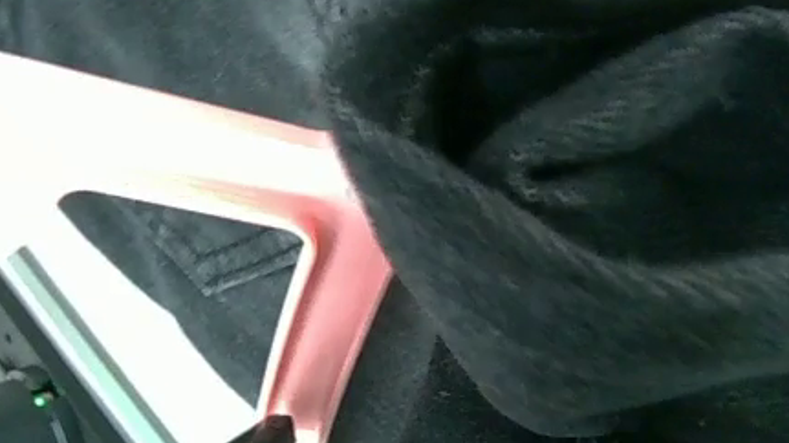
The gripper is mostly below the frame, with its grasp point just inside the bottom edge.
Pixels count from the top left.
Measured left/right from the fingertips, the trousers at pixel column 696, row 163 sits 3.7 cm right.
